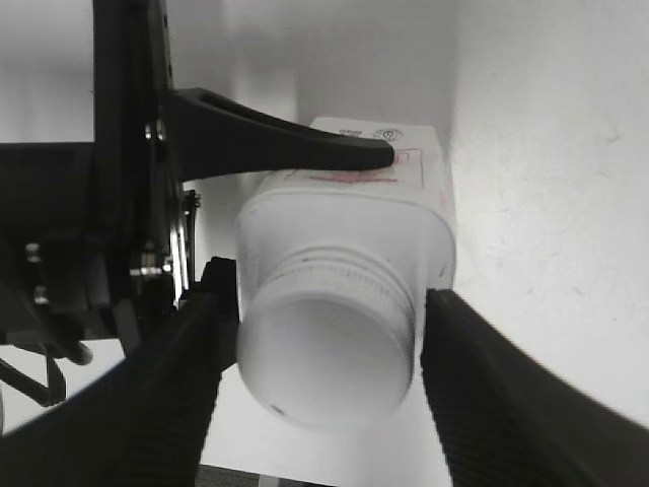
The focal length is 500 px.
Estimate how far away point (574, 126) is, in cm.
18.9
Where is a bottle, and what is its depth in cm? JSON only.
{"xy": [341, 251], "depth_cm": 11.6}
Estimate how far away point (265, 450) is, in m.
0.299
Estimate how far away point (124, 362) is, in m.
0.087
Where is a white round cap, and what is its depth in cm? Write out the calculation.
Pixel: (328, 329)
Edges: (240, 335), (413, 352)
Apparent span = √((413 − 240)² + (352 − 335)²) = 174 px
Real span ≈ 3.8 cm
Depth = focal length × real span / apparent span = 500 × 3.8 / 174 = 10.9 cm
